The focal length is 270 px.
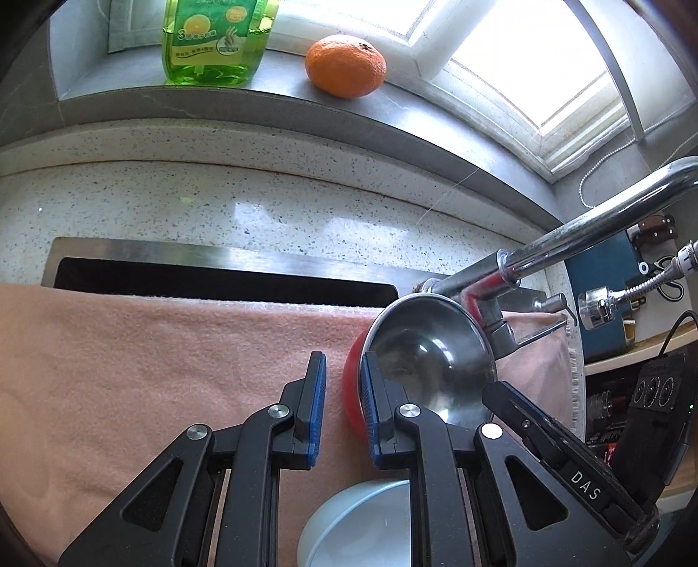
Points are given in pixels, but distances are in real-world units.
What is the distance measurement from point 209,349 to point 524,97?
0.592 m

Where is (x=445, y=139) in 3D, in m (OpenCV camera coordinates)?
(0.117, -0.174, 0.260)

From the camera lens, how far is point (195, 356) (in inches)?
5.75

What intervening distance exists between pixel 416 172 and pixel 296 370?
0.237 metres

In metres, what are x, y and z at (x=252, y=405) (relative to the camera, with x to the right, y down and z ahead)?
(-0.057, 0.072, 0.150)

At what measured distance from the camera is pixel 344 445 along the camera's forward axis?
16.1 centimetres

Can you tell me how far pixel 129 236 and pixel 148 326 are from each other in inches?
4.03

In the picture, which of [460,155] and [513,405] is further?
[460,155]

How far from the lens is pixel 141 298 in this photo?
0.465 feet

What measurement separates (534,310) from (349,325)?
35.5cm

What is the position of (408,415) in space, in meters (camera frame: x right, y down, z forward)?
(0.020, 0.039, 0.076)

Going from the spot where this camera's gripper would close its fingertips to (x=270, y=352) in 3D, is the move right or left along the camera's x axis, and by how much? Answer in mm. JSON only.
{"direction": "left", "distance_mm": 47}

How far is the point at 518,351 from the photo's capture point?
0.856 ft

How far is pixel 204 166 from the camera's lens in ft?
0.740

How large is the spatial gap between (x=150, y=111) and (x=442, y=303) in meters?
0.300

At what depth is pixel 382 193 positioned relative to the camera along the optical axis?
0.978ft

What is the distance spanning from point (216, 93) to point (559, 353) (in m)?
0.527

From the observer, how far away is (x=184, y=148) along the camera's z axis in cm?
20.0

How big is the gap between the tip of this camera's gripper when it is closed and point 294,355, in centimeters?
5.4

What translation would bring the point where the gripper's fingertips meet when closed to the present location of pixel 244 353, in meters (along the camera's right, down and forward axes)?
(-0.063, 0.005, 0.029)

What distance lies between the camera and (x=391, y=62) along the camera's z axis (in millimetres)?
235

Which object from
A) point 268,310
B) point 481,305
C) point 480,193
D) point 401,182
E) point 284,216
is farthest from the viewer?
point 480,193

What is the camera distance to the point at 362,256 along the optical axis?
26.3 cm

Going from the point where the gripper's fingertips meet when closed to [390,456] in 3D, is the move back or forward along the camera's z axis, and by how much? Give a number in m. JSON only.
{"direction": "back", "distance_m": 0.065}

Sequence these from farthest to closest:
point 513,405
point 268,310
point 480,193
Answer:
point 480,193, point 268,310, point 513,405

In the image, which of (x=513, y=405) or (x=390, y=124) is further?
(x=390, y=124)
